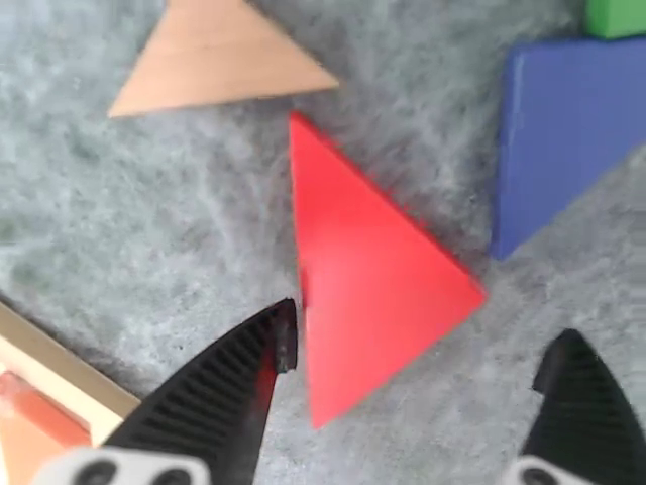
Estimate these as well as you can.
From the viewpoint of this shot, is the point at [404, 186] under 21 centimeters away?
[A] No
[B] Yes
Answer:
B
From the viewpoint of this shot, is the red triangle @ [372, 302] under 18 centimeters away?
[A] No
[B] Yes
Answer:
B
From the viewpoint of this shot, is the point at [228, 52] under 20 centimeters away?
[A] Yes
[B] No
Answer:
A
From the viewpoint of this shot, is the point at [498, 410] under 8 centimeters away?
[A] No
[B] Yes
Answer:
A
